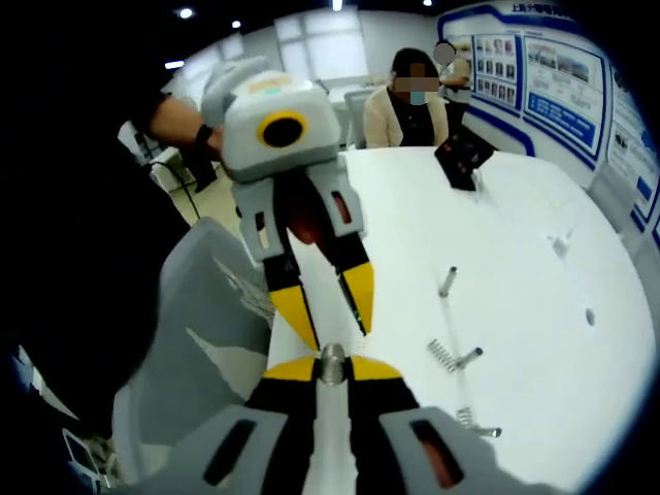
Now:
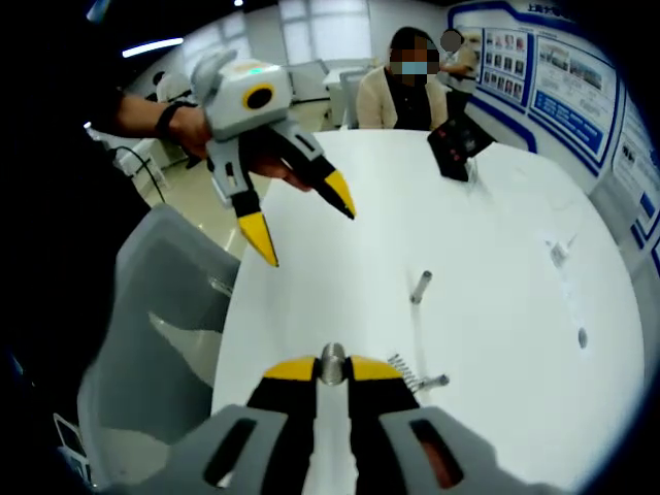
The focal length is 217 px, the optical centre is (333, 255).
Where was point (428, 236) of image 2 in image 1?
[446, 241]
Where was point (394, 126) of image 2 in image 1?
[400, 143]
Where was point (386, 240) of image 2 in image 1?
[411, 247]
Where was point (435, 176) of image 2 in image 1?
[445, 188]
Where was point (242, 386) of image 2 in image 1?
hidden
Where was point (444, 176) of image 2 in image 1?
[454, 188]
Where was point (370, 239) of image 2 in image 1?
[398, 247]
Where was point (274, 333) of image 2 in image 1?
[323, 333]
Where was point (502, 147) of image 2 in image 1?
[504, 156]
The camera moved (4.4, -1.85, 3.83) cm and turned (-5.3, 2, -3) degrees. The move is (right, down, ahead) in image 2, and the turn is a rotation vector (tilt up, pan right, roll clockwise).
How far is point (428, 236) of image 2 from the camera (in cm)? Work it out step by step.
Same point in image 1: (446, 241)
Lens distortion: too large to triangulate
Estimated depth ≈ 31.9 cm
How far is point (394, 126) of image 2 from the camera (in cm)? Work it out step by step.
Same point in image 1: (400, 143)
Lens distortion: too large to triangulate
Estimated depth ≈ 76.8 cm
